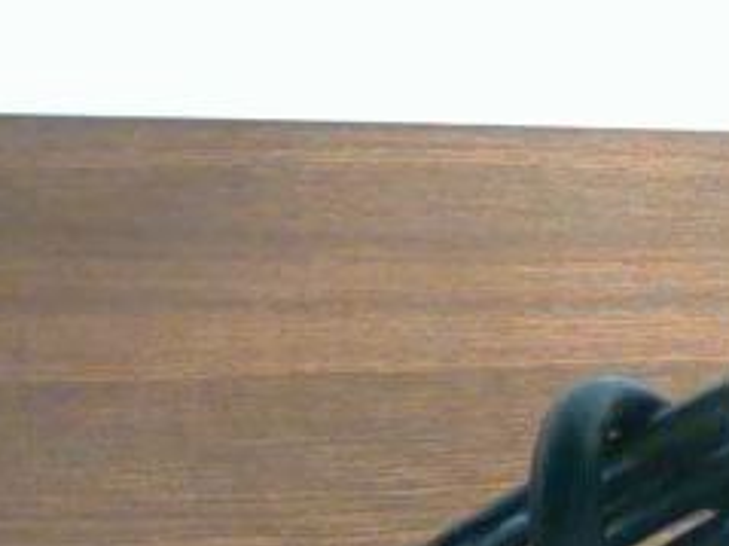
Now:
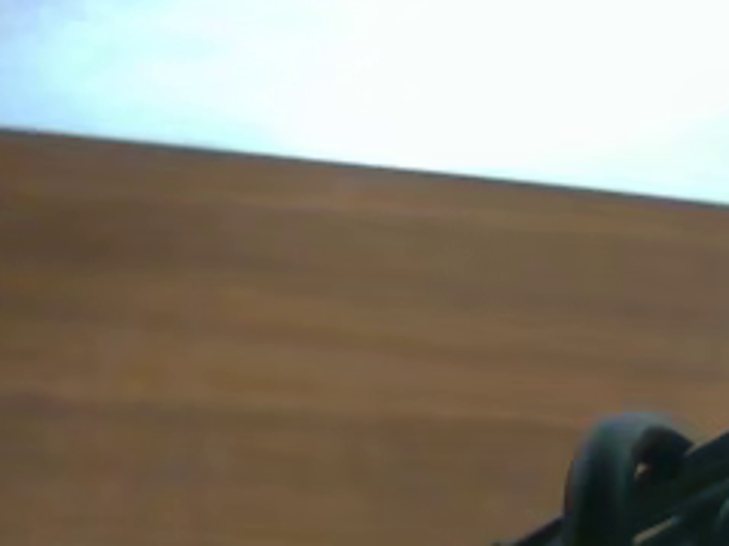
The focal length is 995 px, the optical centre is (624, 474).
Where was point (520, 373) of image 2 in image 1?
[340, 323]
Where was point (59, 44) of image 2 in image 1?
out of view
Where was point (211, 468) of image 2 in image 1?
[10, 454]
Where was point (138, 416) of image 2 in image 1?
out of view
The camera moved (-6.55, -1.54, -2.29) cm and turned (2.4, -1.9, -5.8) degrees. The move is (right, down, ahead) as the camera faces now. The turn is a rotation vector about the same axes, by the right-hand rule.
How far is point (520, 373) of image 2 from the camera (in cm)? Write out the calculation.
In image 1: (340, 323)
Lens distortion: small
With the camera's turn undone = (340, 323) rotated by (-2.4, 1.9, 5.8) degrees = (391, 341)
Parallax in x = 391 - 520 = -129 px
Pixels from centre = 391 - 624 = -233 px
Depth = (focal length * move right - pixels from centre * move ahead) / parallax = (995 * (-6.55) - (-233) * (-2.29)) / (-129) = (-6517.25 - 533.57) / (-129) = -7050.82 / (-129) = 54.7 cm
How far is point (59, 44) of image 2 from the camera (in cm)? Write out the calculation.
In image 1: out of view, so can't triangulate
Depth by eye ≈ 46.8 cm
